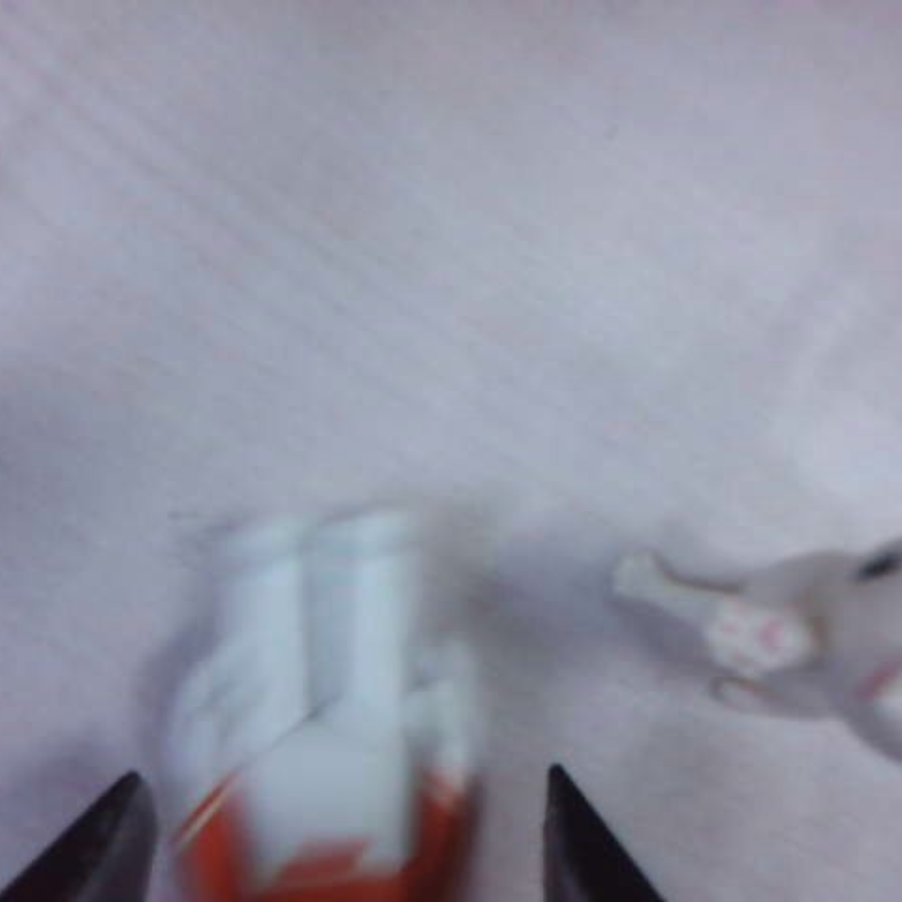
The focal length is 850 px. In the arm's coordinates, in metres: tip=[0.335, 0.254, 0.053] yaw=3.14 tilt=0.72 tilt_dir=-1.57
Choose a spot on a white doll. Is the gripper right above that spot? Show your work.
White doll: at (897, 639)
Where the gripper would land: (364, 758)
Gap right in the picture ≈ 0.045 m
Gap up in the picture ≈ 0.018 m
Picture right, in the arm's axes = (cos(yaw), sin(yaw)) = (cos(3.14), sin(3.14)) = (-1.000, 0.002)
Picture up, in the arm's axes = (-sin(yaw), cos(yaw)) = (-0.002, -1.000)
Move = gap right · picture right + gap up · picture up = 0.045 · (-1.000, 0.002) + 0.018 · (-0.002, -1.000) = (-0.045, -0.018) m
New position = tip + move = (0.335, 0.254) + (-0.045, -0.018) = (0.290, 0.236) m
Length of the move = √((-0.045)² + (-0.018)²) = 0.048 m
Lined up (within 0.02 m)? 0.048 ≥ 0.02, so no
